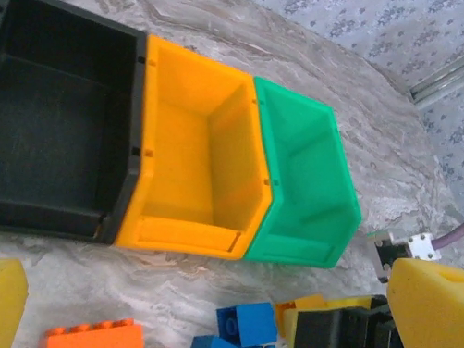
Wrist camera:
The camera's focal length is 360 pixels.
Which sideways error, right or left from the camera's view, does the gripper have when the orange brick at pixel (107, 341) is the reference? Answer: right
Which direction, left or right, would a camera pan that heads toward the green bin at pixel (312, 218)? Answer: right
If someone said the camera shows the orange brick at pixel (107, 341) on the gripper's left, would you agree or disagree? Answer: agree
